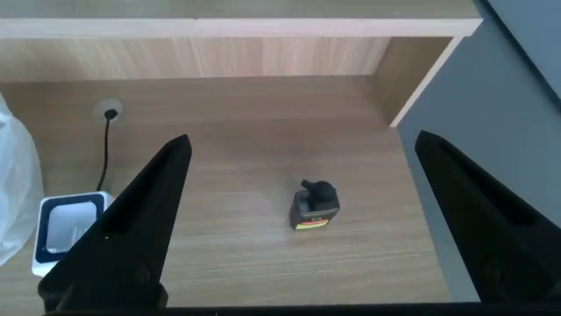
how far between the surface at (392, 219) and the surface at (140, 104)
536 mm
In this picture, how far from the camera is the surface at (140, 104)?
571 mm
How far away does the surface at (365, 276) sit from the point where this was shot?
475 mm
Estimate how far from the lens the surface at (69, 206) is.
461 mm
The surface at (314, 219) vs the surface at (316, 168): is the first one farther from the camera? (Y/N)
N
Could you work out the distance between the surface at (99, 254) and the surface at (316, 168)?
504 mm
